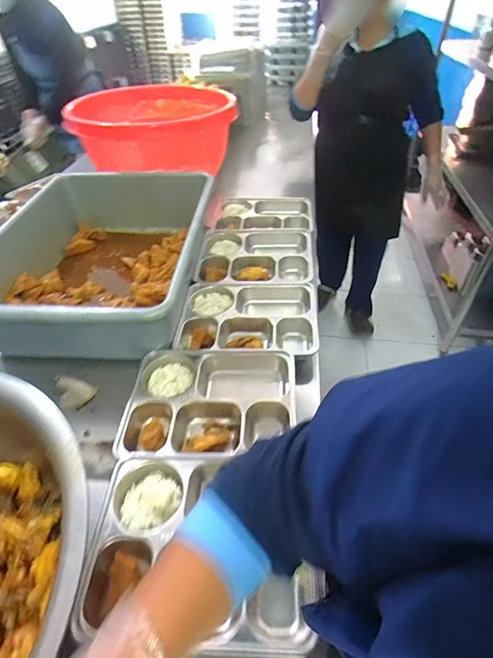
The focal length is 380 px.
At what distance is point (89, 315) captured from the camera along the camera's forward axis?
2.229 ft

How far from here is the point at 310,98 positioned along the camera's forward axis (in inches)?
72.47

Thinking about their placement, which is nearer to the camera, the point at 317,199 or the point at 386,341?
the point at 317,199

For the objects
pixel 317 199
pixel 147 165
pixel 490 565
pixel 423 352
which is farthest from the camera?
pixel 423 352

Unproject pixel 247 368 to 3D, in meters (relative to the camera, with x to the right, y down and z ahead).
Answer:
(0.002, 0.079, 0.763)

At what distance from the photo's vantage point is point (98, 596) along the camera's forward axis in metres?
0.470

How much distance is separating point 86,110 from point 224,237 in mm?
1442

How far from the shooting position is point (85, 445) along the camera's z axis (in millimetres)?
674

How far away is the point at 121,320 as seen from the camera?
0.676 metres

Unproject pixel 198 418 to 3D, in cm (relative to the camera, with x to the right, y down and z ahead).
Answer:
(-8.5, 15.9, 68.3)

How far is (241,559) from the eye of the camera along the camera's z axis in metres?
0.302

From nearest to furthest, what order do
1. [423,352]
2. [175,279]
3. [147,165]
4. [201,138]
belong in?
[175,279], [201,138], [147,165], [423,352]

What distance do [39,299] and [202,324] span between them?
422mm

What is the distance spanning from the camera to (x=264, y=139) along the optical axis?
100.76 inches

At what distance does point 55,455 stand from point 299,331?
0.547 m

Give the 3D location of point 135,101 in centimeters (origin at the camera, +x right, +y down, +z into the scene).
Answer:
(-54.3, -110.6, 186.9)

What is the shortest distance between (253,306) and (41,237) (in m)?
0.650

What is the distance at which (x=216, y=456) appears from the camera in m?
0.577

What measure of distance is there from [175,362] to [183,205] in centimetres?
70.4

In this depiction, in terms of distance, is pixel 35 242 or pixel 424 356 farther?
pixel 424 356

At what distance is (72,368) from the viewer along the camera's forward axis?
805mm

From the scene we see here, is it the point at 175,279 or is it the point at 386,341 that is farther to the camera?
the point at 386,341

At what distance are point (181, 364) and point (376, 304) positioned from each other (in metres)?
2.178
